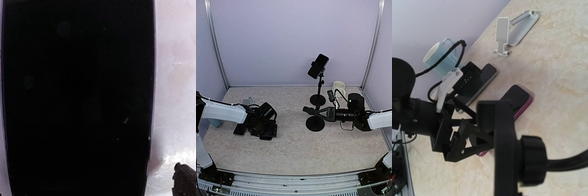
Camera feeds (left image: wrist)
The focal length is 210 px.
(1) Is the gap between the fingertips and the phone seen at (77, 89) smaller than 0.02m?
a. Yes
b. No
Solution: b
